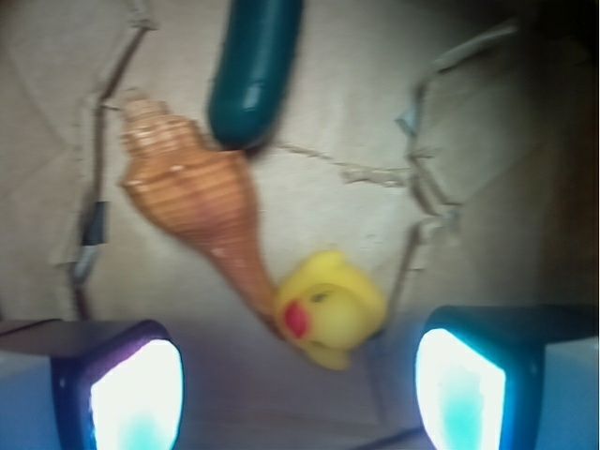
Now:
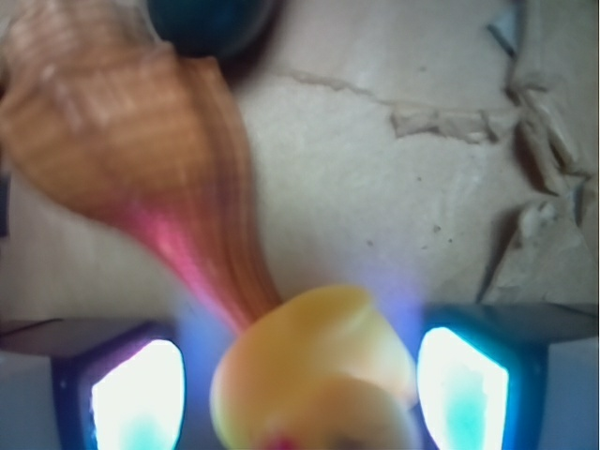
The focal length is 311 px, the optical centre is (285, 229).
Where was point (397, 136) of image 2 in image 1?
[346, 183]
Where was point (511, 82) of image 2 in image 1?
[411, 152]
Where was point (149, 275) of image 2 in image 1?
[200, 264]
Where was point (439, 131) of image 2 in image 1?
[369, 180]
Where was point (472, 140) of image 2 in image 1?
[389, 185]
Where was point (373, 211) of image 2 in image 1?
[334, 225]
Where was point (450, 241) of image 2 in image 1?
[379, 242]
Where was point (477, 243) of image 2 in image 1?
[394, 244]
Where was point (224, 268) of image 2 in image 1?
[250, 257]
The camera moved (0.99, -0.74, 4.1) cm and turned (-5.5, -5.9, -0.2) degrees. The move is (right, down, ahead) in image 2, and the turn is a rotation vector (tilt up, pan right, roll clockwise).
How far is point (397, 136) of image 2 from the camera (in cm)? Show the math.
In image 1: (346, 183)
Lens distortion: small
With the camera's turn undone = (346, 183) rotated by (5.5, 5.9, 0.2) degrees = (382, 151)
Parallax in x = 382 - 397 = -15 px
Pixels from centre = 382 - 285 = 97 px
Depth = (focal length * move right - pixels from centre * move ahead) / parallax = (311 * 0.99 - 97 * 4.1) / (-15) = (307.89 - 397.7) / (-15) = -89.81 / (-15) = 6.0 cm
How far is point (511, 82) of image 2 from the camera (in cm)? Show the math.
In image 1: (411, 152)
Lens distortion: too large to triangulate
Depth by eye ≈ 5.7 cm
